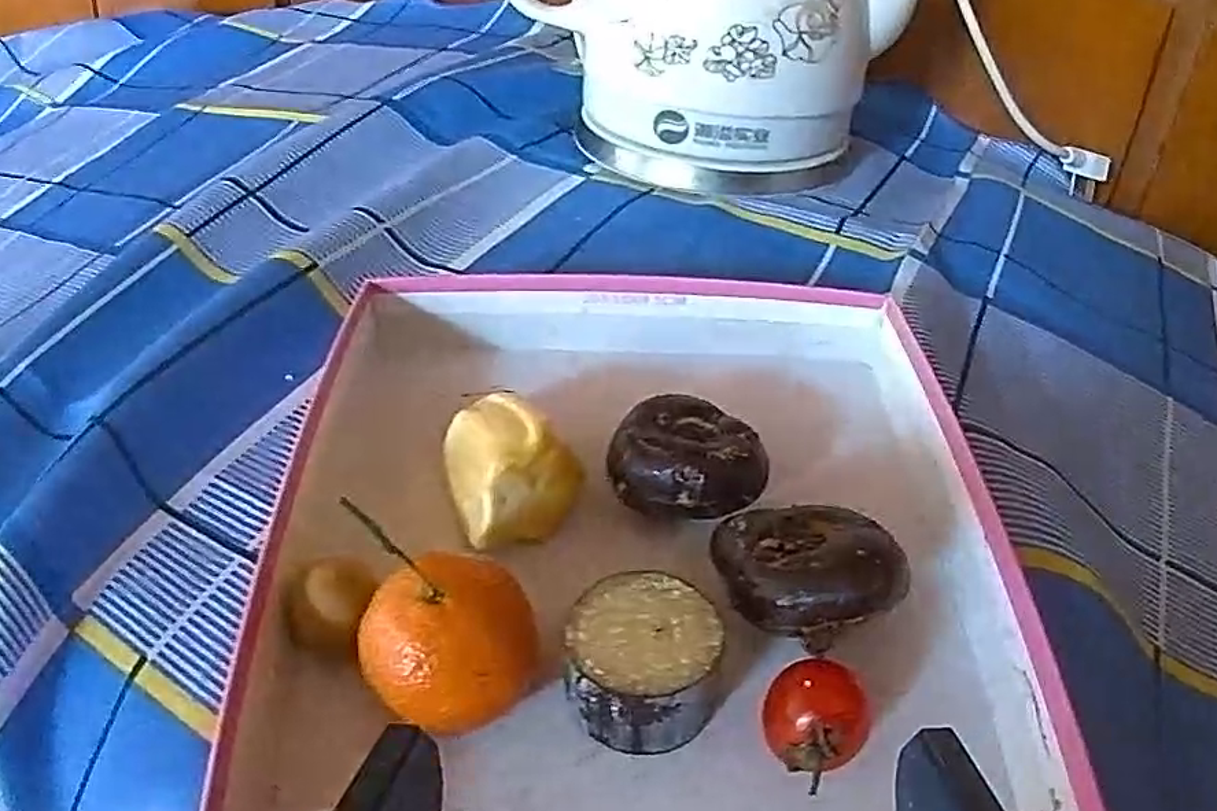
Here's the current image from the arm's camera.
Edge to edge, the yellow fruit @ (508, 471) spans 1.4 inches.
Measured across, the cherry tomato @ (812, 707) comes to 1.0 inches.
